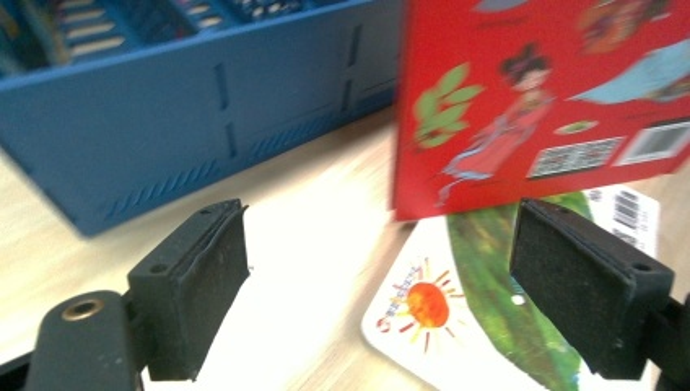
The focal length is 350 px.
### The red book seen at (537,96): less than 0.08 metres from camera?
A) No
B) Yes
A)

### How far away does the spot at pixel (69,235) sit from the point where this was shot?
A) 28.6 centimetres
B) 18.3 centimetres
B)

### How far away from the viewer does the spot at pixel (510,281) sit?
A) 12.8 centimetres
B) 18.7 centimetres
B)

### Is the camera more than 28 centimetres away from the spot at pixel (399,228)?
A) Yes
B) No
B)

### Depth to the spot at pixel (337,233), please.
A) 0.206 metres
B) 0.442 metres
A)

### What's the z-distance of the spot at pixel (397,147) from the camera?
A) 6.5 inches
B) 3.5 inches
A)

